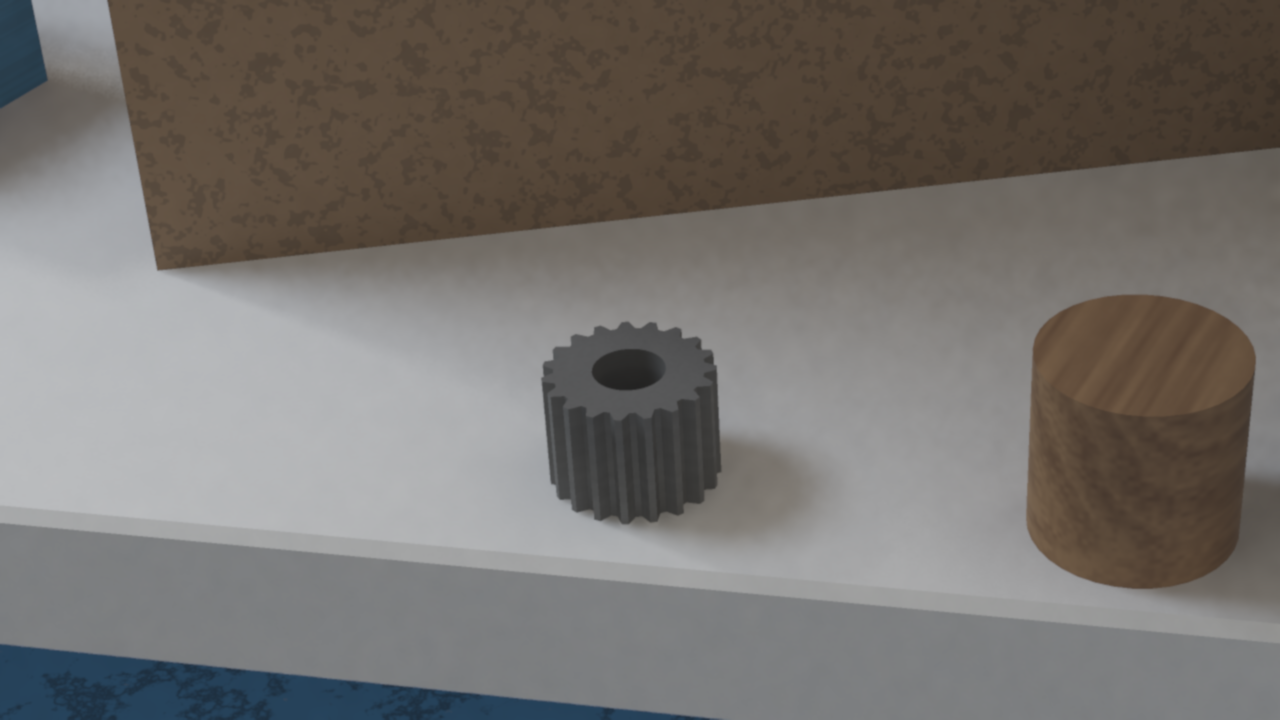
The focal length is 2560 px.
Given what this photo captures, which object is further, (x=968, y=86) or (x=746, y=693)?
(x=968, y=86)

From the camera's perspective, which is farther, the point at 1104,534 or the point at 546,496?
the point at 546,496

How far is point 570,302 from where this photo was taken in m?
0.456

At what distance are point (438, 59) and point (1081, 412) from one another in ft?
0.478

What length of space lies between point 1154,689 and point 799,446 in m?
0.070

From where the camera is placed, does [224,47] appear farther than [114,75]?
No

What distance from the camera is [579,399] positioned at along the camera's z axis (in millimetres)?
396

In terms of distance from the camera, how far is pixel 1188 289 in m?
0.449

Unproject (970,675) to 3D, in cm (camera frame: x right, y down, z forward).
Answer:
(5.0, 4.8, 38.9)

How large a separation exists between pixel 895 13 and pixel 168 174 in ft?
0.440

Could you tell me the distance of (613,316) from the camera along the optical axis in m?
0.452

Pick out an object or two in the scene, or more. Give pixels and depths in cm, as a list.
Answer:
- cylinder (1138,439): 36.7 cm

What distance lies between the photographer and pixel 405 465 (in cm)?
41.8

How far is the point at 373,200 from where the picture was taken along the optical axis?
0.470 m

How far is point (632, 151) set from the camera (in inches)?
18.56

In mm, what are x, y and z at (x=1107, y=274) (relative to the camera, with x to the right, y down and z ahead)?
(83, -15, 454)

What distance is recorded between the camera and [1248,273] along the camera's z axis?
0.452 metres

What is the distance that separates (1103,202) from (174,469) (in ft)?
0.583
